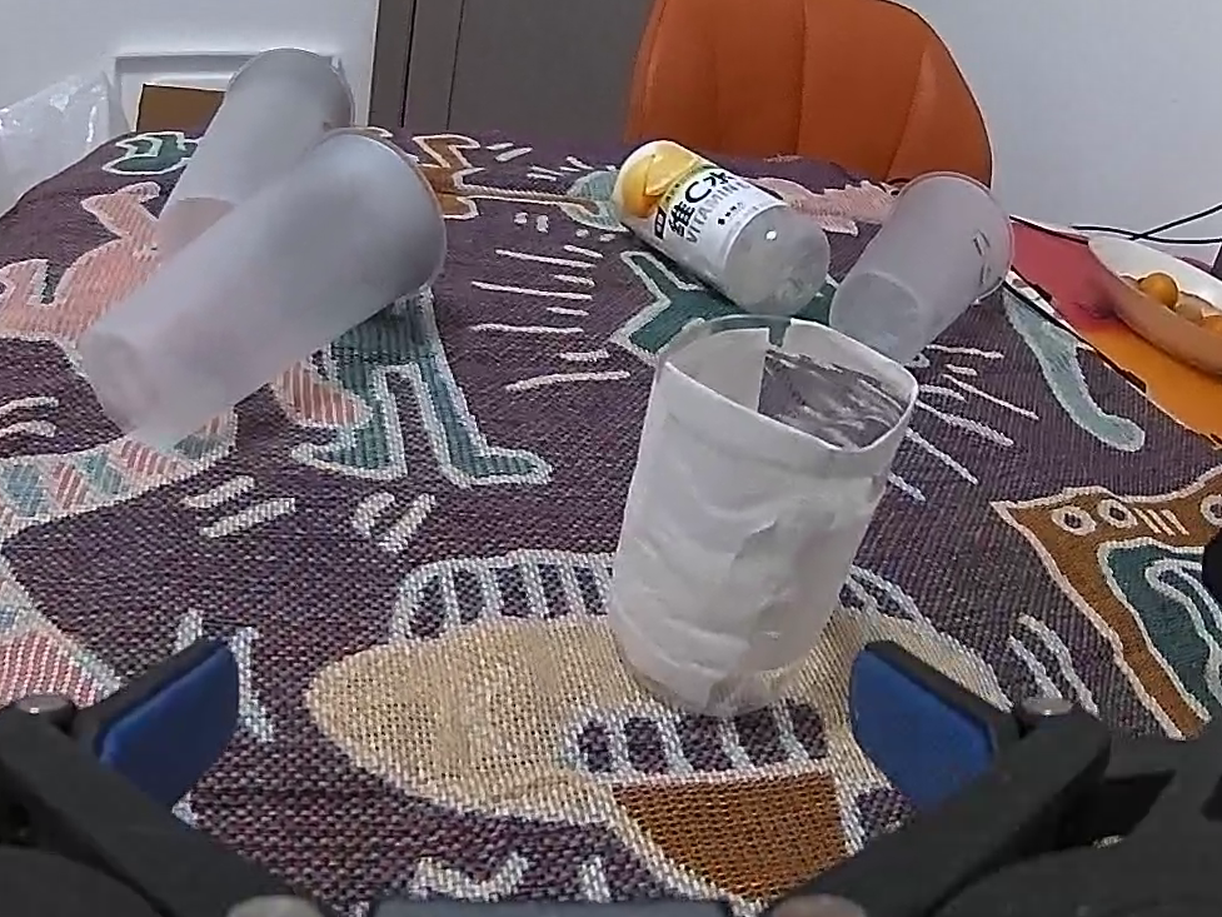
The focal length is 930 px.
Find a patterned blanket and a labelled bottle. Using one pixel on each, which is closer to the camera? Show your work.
Patterned blanket: pixel (395, 532), depth: about 31.2 cm
Labelled bottle: pixel (694, 210), depth: about 49.6 cm
Depths: 31.2 < 49.6
Closer: patterned blanket
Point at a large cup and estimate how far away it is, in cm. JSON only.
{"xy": [347, 233], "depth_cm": 36.6}
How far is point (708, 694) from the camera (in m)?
0.254
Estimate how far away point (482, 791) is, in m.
0.231
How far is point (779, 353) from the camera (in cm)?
25.7
